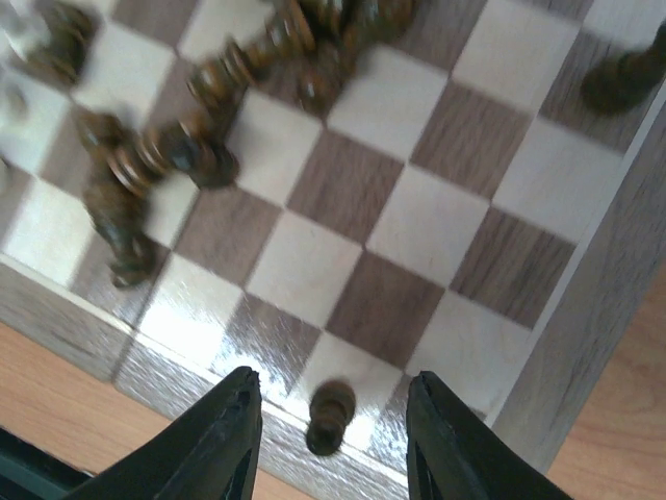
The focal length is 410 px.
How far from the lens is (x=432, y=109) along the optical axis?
0.429 feet

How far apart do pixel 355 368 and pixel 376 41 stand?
0.104 metres

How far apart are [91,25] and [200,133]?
6.6 cm

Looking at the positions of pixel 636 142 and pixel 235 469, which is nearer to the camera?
pixel 235 469

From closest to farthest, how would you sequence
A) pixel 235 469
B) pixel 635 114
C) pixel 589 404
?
pixel 235 469 < pixel 635 114 < pixel 589 404

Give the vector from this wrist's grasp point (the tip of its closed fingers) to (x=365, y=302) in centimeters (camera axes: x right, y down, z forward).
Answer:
(0.9, -1.5, 3.8)

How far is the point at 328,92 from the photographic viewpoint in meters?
0.124

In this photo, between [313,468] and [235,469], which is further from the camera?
[313,468]

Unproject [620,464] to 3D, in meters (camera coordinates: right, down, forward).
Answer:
(0.107, 0.080, 0.149)

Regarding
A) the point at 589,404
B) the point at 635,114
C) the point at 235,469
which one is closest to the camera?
the point at 235,469

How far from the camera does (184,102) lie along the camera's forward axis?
13.9cm

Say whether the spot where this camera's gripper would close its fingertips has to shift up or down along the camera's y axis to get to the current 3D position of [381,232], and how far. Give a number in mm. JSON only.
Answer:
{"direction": "up", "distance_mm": 38}

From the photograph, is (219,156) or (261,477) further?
(261,477)

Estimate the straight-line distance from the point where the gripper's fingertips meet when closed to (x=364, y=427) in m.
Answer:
0.048

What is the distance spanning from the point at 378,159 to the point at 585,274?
75mm

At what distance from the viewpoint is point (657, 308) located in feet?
0.484

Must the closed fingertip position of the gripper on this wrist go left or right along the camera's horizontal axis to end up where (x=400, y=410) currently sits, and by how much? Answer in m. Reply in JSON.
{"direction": "right", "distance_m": 0.021}

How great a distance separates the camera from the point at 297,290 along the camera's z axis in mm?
136

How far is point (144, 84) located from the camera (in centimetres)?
14.1

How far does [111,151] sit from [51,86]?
0.042 m

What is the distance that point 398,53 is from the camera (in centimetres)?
13.2

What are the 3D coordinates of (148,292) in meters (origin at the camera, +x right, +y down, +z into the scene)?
(-0.064, 0.015, 0.141)

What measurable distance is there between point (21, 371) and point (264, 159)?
5.67 inches

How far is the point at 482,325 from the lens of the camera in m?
0.130

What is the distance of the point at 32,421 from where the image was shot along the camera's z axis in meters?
0.174

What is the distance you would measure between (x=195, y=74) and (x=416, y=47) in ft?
0.233

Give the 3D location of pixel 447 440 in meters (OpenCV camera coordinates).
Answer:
(0.019, 0.031, 0.065)
